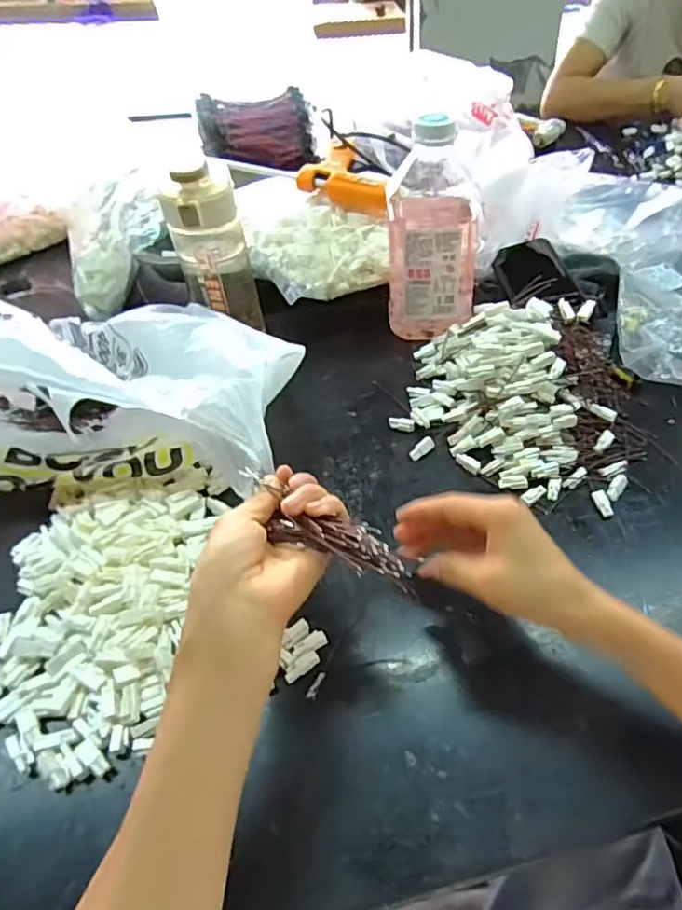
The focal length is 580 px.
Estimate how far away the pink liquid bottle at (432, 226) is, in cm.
59.5
